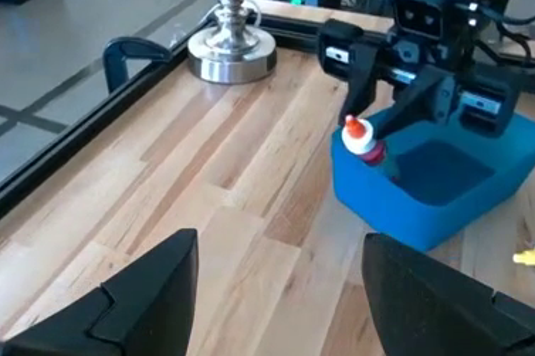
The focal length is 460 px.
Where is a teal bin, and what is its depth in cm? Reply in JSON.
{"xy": [466, 169], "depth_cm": 49.7}
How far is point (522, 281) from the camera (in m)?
0.383
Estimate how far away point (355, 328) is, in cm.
35.2
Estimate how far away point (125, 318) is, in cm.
6.4
